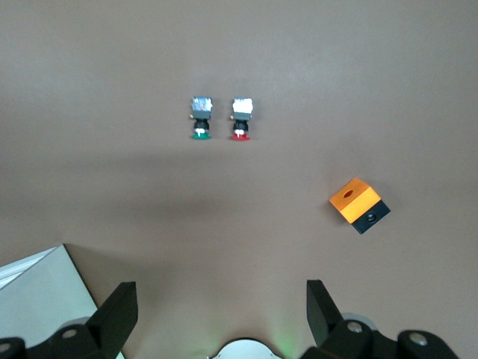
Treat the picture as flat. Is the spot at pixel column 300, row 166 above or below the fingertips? above
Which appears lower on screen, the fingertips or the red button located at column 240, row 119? the fingertips
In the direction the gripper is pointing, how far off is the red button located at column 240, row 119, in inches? approximately 15.8 in
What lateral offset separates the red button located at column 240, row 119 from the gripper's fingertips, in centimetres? 1.5 cm right
